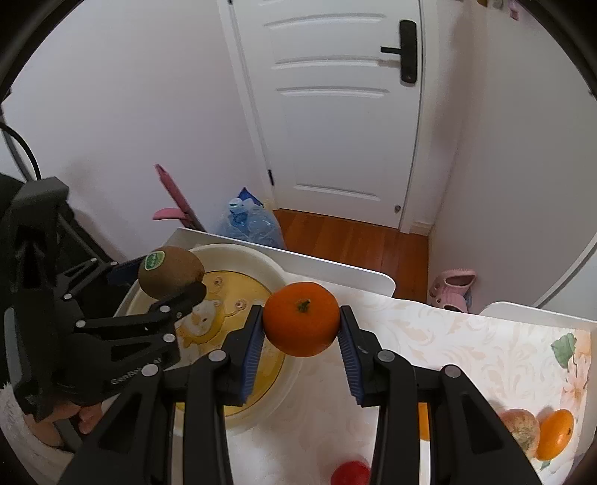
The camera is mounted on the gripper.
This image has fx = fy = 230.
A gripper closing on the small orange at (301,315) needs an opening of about 4cm.
